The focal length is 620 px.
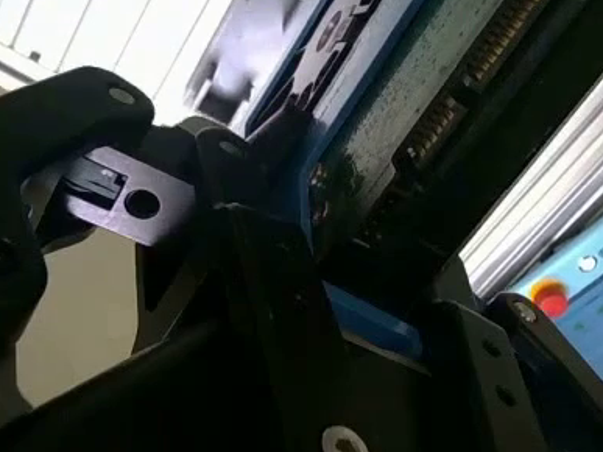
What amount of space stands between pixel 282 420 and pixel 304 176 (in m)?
0.073

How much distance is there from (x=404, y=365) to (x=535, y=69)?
5.3 cm

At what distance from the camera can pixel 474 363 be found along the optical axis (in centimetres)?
9.5

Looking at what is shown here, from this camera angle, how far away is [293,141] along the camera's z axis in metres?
0.147

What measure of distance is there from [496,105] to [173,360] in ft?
0.217

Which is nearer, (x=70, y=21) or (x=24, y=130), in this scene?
(x=24, y=130)

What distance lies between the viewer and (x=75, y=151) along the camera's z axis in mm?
96

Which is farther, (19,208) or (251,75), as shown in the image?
(251,75)

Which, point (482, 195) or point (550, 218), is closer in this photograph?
point (482, 195)

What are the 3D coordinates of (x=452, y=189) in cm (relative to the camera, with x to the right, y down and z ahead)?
(2.7, -0.7, 11.0)

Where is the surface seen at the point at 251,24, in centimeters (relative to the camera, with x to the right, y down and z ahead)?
(-4.0, -16.1, 48.3)

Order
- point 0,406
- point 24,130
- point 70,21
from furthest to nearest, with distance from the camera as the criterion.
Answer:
point 70,21, point 24,130, point 0,406

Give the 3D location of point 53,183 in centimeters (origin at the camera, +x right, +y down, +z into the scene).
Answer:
(-3.8, -0.7, 9.6)

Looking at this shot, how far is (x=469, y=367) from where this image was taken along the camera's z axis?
9.5 cm

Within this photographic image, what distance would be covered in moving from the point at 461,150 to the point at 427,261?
22 mm

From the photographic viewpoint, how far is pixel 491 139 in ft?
0.347

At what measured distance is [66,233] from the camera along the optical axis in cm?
10.3

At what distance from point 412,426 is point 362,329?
2.2 cm

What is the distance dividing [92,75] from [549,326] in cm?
10.0

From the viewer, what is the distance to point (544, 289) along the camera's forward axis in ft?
1.932

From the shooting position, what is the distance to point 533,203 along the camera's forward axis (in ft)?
1.920

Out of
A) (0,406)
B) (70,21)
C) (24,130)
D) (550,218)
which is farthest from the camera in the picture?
(550,218)

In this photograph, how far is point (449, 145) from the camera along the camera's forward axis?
0.107 metres
